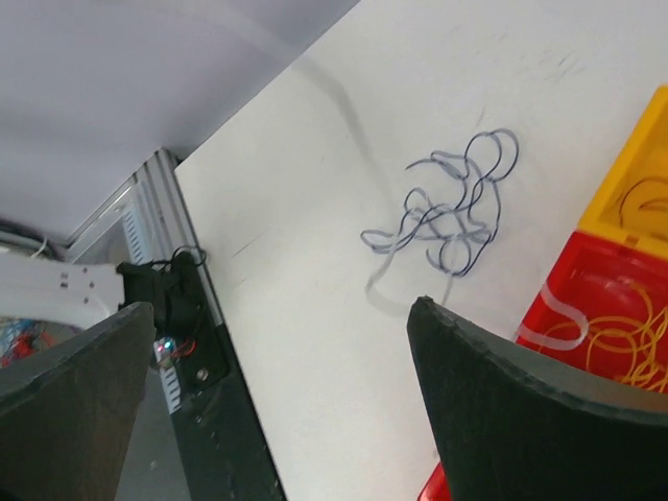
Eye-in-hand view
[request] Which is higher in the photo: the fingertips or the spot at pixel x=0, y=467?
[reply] the fingertips
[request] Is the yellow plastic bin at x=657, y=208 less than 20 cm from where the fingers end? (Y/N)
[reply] N
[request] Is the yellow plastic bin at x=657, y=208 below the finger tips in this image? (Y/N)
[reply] N
